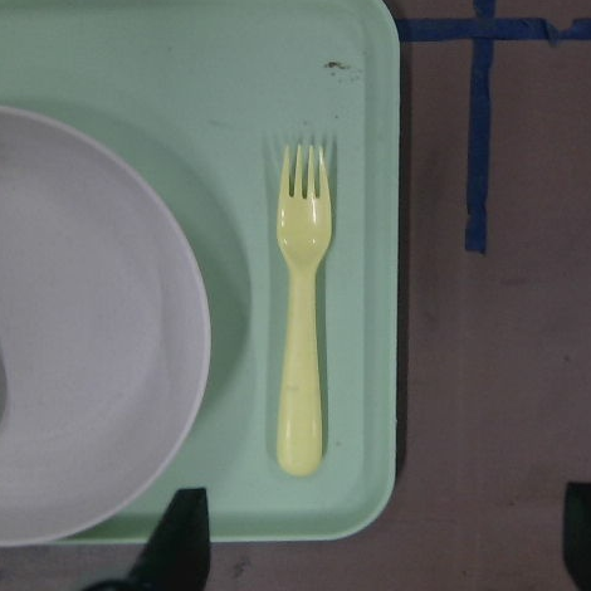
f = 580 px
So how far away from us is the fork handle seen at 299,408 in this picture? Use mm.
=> 282 mm
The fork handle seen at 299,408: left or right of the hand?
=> left
